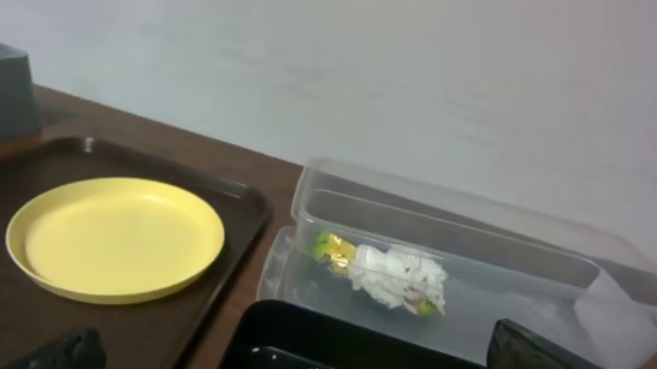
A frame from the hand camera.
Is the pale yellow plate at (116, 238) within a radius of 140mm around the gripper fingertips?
no
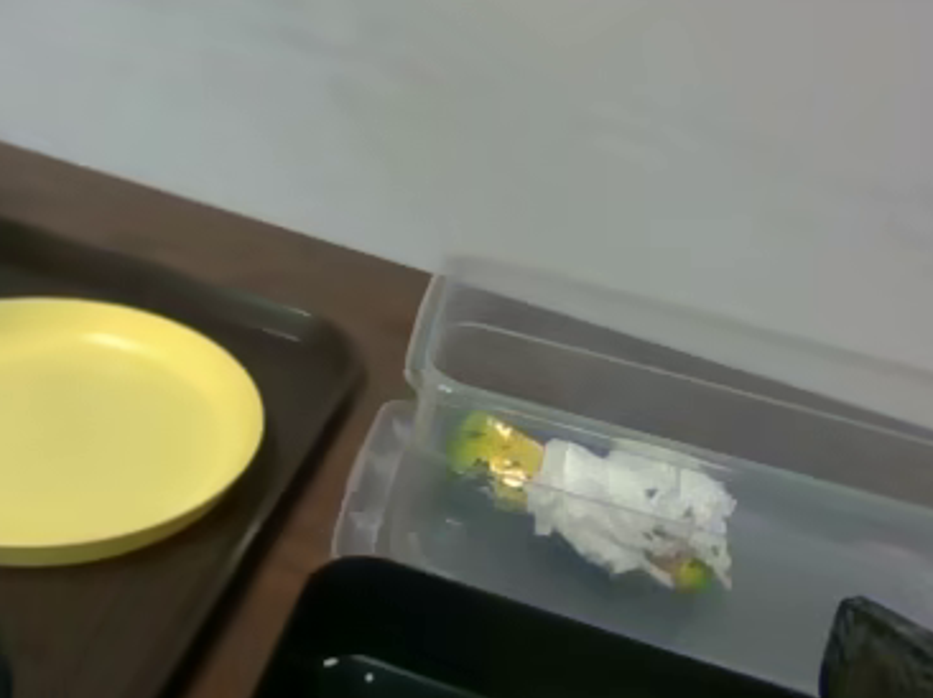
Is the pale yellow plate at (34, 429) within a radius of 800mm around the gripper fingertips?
yes
